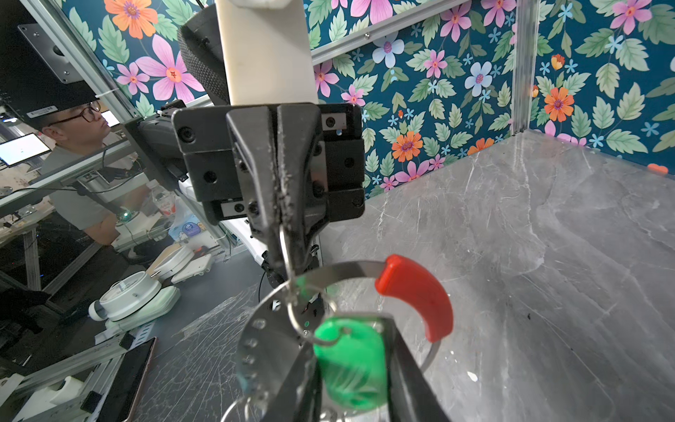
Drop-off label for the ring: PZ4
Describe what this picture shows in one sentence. A black robotic gripper hangs over a grey marbled surface near a metal ring with a red part and a bright green object, with floral panels behind and a person in glasses off to the left.
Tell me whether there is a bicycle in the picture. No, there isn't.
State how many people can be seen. There is one person in view.
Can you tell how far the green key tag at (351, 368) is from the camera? about 7.7 cm
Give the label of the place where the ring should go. The ring should go to PZ4.
